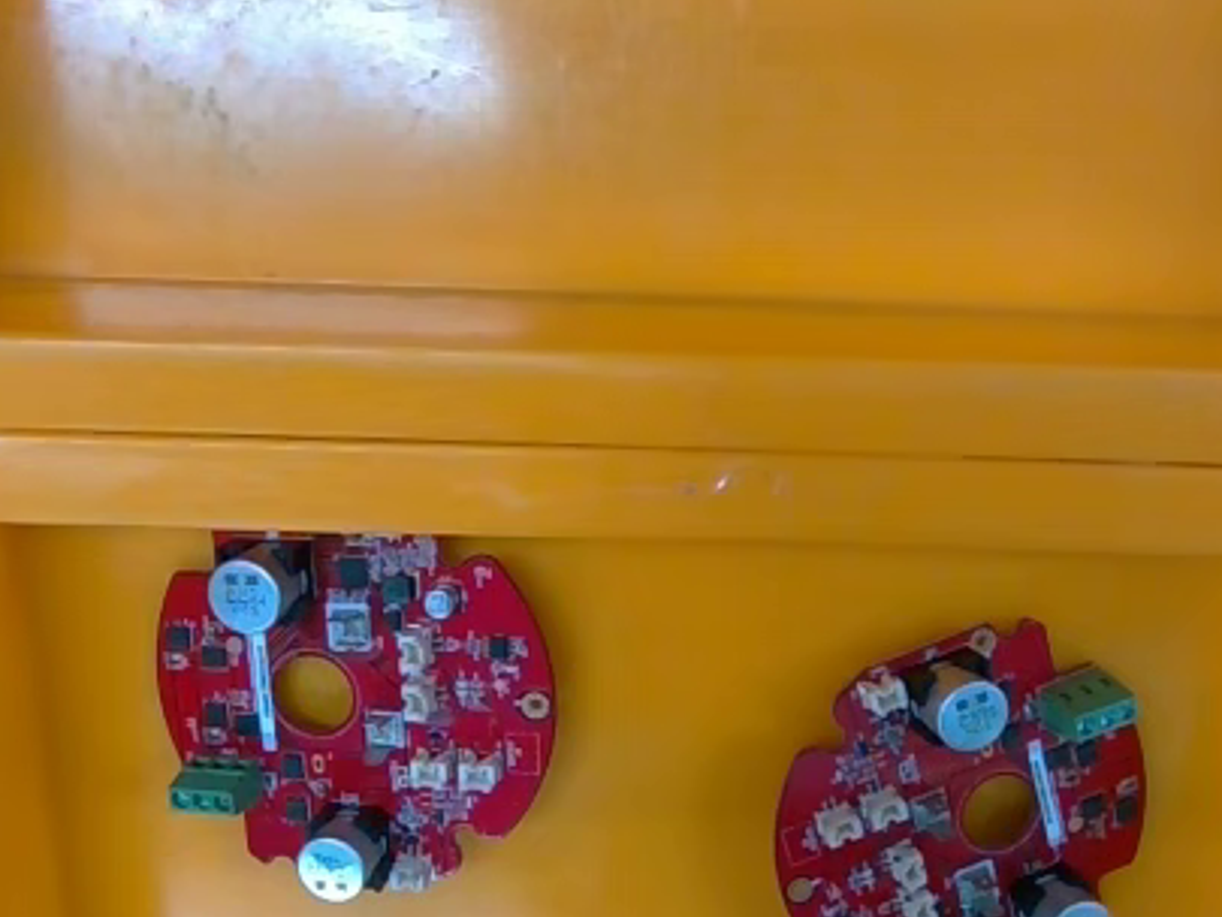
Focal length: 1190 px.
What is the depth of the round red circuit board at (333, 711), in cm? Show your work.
True span ≈ 8.9 cm
Edges: (164, 711), (553, 711)
Apparent span = 553 - 164 = 389 px
Depth = focal length * true span / apparent span = 1190 * 8.9 / 389 = 27.2 cm
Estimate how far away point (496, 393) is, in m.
0.19
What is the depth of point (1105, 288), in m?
0.24
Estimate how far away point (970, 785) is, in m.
0.27
